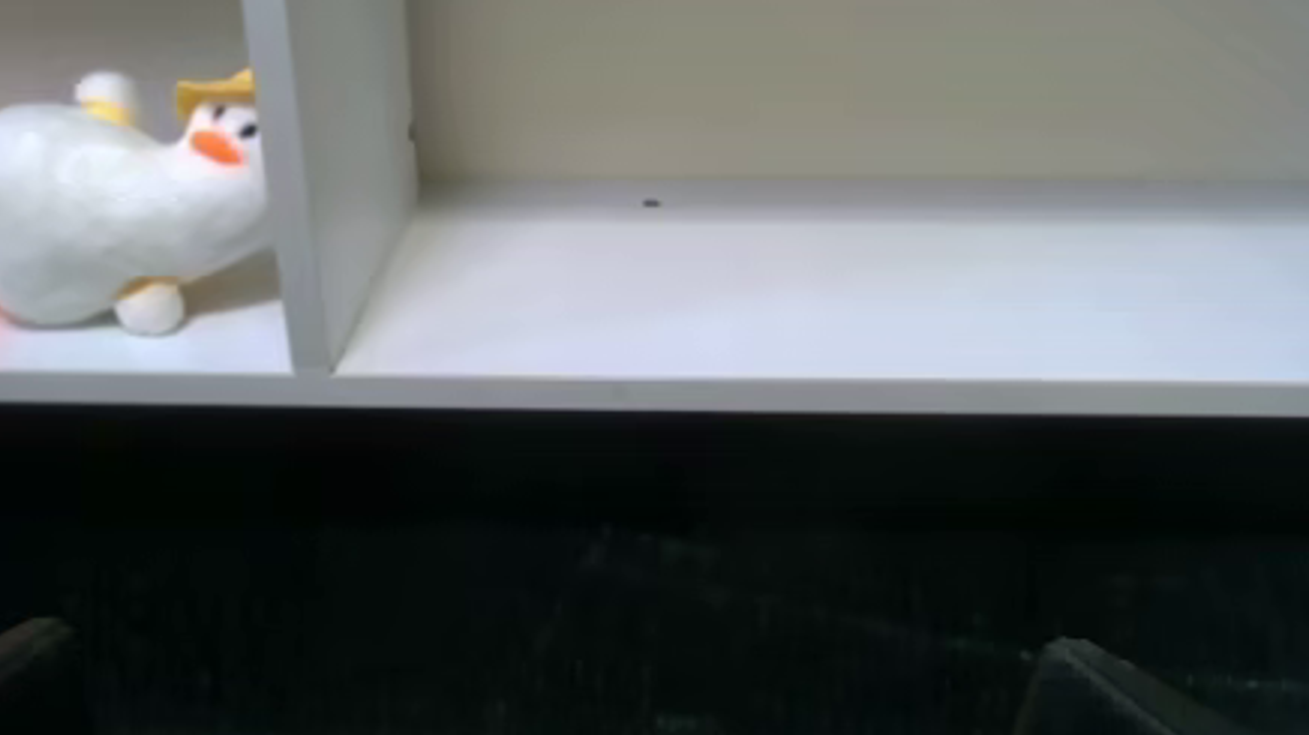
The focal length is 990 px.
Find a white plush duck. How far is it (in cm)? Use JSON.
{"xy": [97, 214], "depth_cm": 32.8}
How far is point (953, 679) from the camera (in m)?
0.31
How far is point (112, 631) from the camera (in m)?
0.34
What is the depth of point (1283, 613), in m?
0.33
